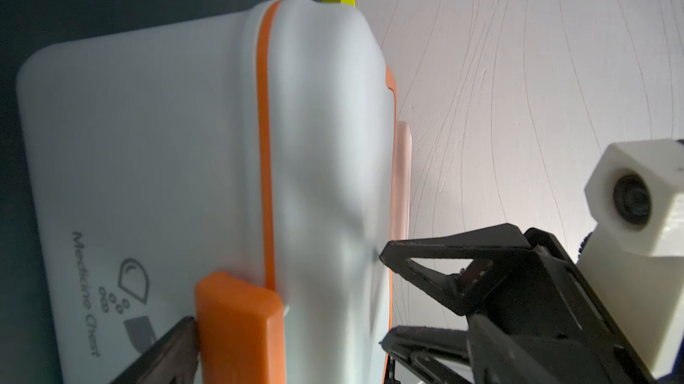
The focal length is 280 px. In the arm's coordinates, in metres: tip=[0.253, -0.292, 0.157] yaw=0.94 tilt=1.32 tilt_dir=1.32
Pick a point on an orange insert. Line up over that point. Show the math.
Orange insert: at (240, 311)
Going straight down, the gripper lands at: (333, 335)
Error right in the picture ≈ -0.020 m
Error up in the picture ≈ 0.015 m
Picture right, in the arm's axes = (cos(yaw), sin(yaw)) = (cos(0.94), sin(0.94)) = (0.590, 0.808)
Picture up, in the arm's axes = (-sin(yaw), cos(yaw)) = (-0.808, 0.590)
Move = error right · picture right + error up · picture up = -0.020 · (0.590, 0.808) + 0.015 · (-0.808, 0.590) = (-0.024, -0.007) m
Goal = tip + move = (0.253, -0.292) + (-0.024, -0.007) = (0.229, -0.299) m
Length of the move = √((-0.024)² + (-0.007)²) = 0.025 m
Lined up before moving (within 0.02 m)? 0.025 ≥ 0.02, so no
